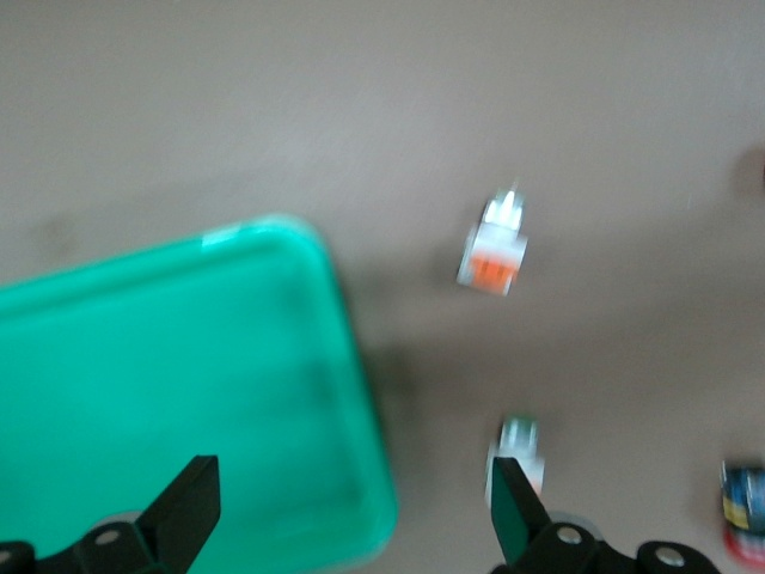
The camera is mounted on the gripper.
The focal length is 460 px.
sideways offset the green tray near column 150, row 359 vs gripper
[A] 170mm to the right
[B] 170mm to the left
B
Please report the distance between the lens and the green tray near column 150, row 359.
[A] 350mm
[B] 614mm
A
